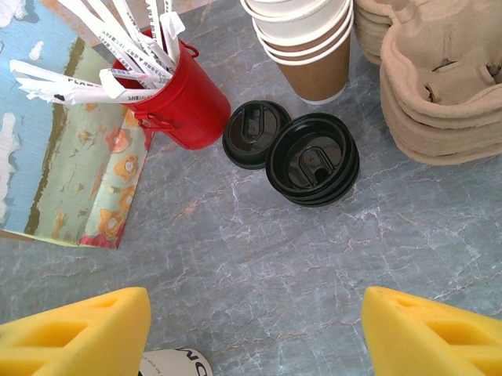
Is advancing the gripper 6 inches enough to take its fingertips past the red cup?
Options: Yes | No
No

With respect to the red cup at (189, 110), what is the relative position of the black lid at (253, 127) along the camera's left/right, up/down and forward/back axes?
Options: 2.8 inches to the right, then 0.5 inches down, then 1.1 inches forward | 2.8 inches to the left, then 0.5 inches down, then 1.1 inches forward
2.8 inches to the right, then 0.5 inches down, then 1.1 inches forward

